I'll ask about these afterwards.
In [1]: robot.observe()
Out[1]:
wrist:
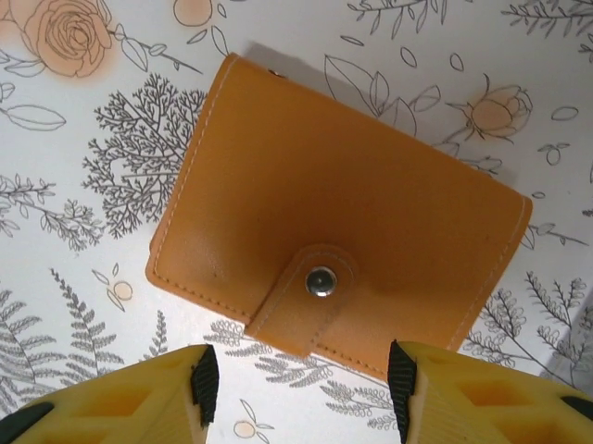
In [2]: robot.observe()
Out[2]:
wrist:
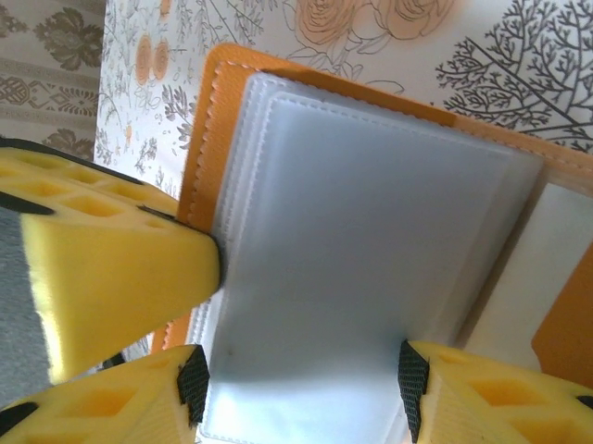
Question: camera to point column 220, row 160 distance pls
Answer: approximately 0.084 m

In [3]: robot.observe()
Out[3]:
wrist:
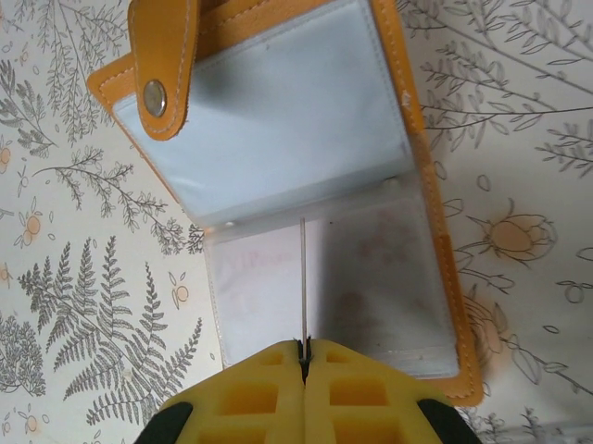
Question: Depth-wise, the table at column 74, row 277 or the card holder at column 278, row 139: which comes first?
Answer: the card holder

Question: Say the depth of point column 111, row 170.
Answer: approximately 0.201 m

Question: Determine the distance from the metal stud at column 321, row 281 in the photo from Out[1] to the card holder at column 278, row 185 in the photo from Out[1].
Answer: approximately 0.031 m

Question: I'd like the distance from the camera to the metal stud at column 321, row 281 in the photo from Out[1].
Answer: approximately 0.108 m

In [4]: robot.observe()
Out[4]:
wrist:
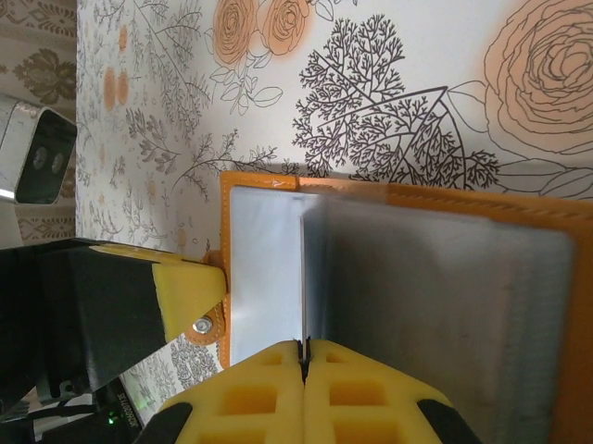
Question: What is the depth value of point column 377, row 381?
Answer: approximately 0.070 m

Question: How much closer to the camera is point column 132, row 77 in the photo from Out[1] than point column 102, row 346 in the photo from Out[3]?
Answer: 0.078 m

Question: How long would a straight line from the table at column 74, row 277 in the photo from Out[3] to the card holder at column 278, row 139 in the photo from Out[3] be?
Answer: approximately 0.164 m

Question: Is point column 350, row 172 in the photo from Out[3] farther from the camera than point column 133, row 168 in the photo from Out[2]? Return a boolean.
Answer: false

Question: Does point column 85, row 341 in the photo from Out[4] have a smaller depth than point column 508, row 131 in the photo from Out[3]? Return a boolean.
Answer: false

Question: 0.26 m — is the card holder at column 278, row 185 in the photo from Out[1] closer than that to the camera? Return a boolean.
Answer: true

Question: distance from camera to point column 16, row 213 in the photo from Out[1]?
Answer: approximately 0.131 m

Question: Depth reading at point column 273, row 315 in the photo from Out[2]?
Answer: approximately 0.091 m

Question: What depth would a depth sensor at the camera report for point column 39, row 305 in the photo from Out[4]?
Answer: approximately 0.148 m

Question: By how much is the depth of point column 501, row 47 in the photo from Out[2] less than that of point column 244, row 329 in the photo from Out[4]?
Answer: 0.076 m

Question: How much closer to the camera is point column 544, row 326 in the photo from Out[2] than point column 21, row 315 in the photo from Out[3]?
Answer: 0.144 m

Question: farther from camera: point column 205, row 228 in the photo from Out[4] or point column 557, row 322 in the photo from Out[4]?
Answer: point column 205, row 228 in the photo from Out[4]

